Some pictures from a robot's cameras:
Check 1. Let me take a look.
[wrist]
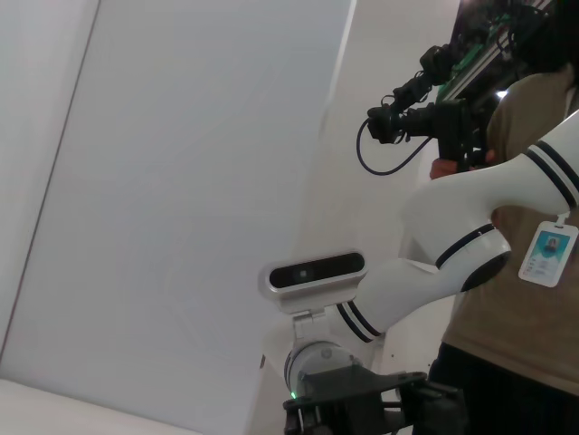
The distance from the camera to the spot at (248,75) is 32.8 inches.
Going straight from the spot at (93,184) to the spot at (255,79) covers 11.3 inches.
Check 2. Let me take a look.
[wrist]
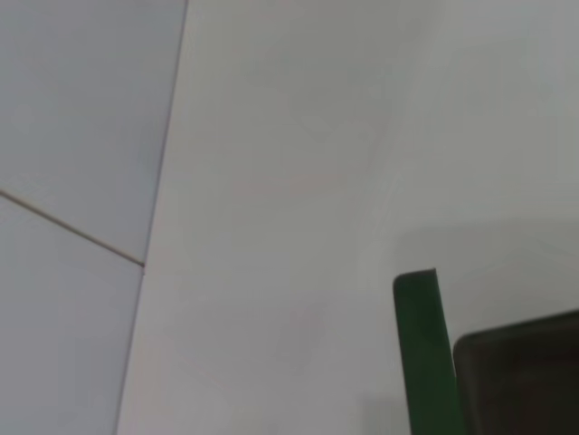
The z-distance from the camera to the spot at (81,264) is 14.8 inches.
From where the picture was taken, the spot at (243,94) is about 17.6 inches away.
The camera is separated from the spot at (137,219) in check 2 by 16.9 inches.
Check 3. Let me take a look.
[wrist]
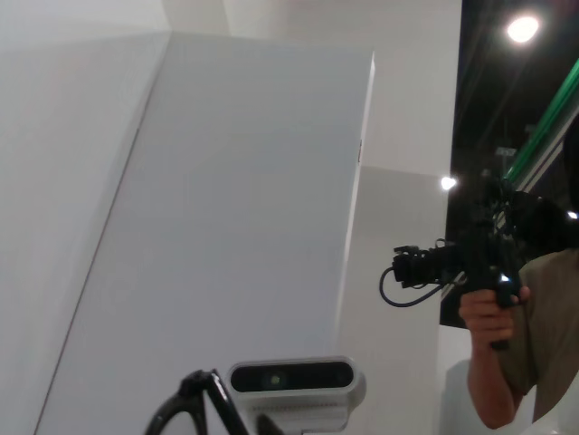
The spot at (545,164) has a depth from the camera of 143.2 inches.
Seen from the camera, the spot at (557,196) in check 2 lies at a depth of 10.1 inches.
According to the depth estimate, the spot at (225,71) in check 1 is 32.8 inches from the camera.
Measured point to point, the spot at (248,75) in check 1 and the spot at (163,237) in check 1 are 10.8 inches apart.
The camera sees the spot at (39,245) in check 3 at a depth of 27.3 inches.
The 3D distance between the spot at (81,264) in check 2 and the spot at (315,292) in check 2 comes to 6.6 inches.
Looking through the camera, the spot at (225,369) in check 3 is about 29.7 inches away.
